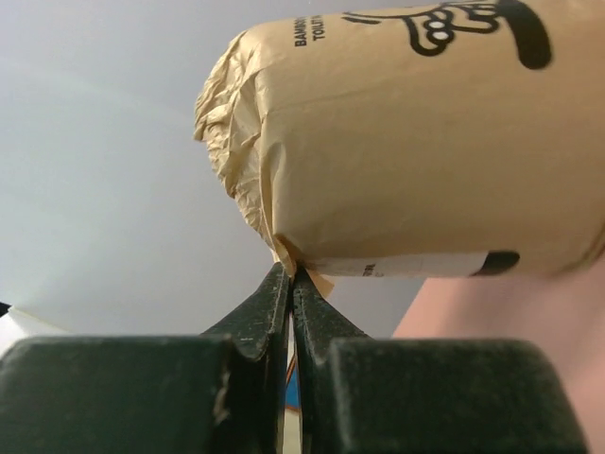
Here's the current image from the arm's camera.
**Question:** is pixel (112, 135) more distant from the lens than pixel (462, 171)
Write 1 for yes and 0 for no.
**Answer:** 1

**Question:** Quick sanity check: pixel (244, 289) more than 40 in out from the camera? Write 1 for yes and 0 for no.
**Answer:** 0

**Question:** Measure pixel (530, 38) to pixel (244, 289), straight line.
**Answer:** around 16.2 in

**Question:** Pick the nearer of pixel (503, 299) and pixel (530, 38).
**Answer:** pixel (530, 38)

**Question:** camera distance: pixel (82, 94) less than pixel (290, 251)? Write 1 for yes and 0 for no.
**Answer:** 0

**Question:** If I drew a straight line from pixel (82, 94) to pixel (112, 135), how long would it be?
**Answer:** around 2.1 in

